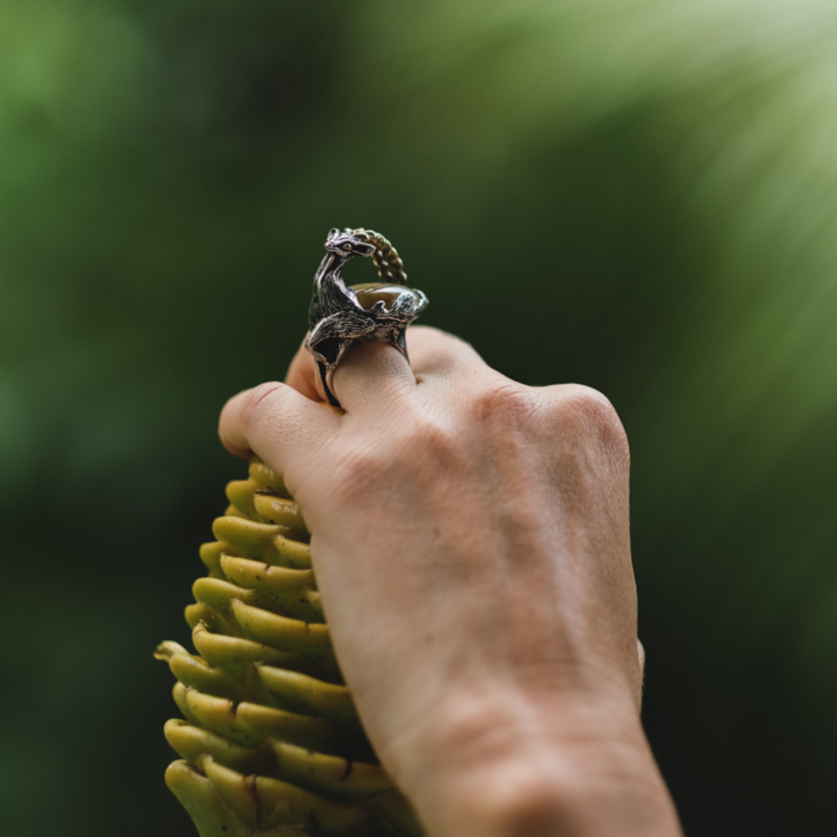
depth order the dragon ring at (357, 301) vs the surface at (406, 697) - farther: The dragon ring at (357, 301)
depth order the surface at (645, 144) vs the translucent gemstone - farther: The surface at (645, 144)
measured depth of the surface at (289, 556): 232 millimeters
dist the dragon ring at (357, 301) to the translucent gemstone at (381, 294): 6 millimeters
range to the surface at (476, 666): 207 millimeters
Euclidean the surface at (645, 144)–the surface at (476, 666): 228 millimeters
